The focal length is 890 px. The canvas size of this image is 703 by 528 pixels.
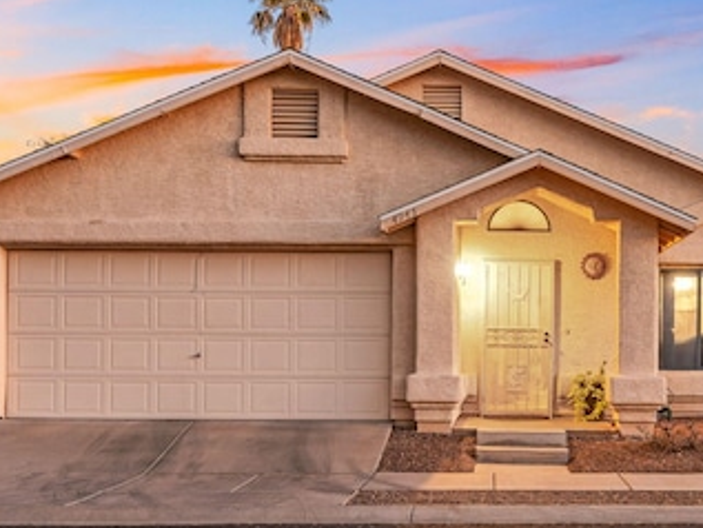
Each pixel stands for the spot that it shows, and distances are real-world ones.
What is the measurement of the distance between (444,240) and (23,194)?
608 centimetres

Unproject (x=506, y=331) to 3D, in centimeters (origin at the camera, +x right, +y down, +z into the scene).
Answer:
(245, 107, 1387)

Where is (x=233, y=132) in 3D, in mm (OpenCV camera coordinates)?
(-1660, -1897, 13159)

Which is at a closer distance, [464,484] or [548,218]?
[464,484]

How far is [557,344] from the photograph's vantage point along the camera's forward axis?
46.2ft

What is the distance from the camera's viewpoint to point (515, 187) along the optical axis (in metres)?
12.3

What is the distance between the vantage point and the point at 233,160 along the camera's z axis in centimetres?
1313

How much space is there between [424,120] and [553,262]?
3179mm

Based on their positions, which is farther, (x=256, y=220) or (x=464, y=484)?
(x=256, y=220)

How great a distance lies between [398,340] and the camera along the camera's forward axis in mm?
12635

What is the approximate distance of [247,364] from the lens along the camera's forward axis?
13011 mm

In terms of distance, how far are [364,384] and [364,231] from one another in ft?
7.15

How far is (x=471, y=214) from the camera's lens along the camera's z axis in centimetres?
1231

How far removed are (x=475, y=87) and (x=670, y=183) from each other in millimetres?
3992

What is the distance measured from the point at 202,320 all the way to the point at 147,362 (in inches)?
38.5

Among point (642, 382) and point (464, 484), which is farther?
point (642, 382)

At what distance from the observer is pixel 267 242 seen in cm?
1290

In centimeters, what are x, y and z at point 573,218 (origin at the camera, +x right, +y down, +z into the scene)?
(356, -73, 1403)

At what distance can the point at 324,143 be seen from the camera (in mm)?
12920

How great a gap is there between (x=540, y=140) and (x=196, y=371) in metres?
7.40

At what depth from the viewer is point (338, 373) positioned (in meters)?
12.8
